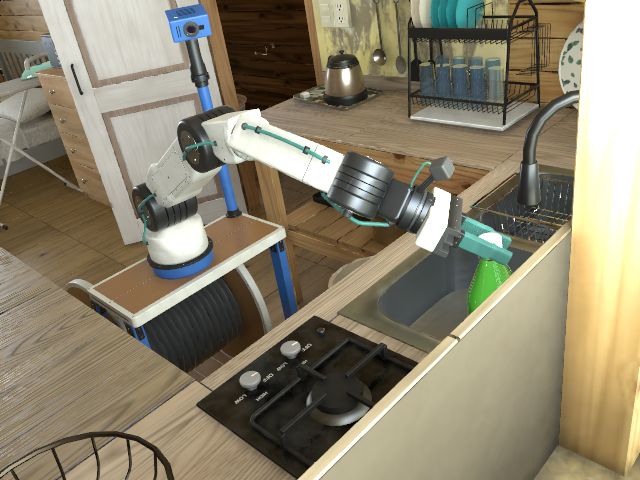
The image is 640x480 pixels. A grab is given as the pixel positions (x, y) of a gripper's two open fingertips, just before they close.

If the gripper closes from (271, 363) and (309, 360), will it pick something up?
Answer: No

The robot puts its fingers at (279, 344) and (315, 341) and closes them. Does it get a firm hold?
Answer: No

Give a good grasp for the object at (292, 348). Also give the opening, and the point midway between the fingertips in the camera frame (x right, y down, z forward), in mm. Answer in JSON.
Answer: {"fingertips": [[276, 358], [306, 351]], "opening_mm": 58, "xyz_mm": [-52, 214, 1114]}

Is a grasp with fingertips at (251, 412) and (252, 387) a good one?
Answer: No

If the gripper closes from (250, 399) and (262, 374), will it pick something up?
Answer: Yes

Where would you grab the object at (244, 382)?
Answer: [[235, 390], [267, 380]]

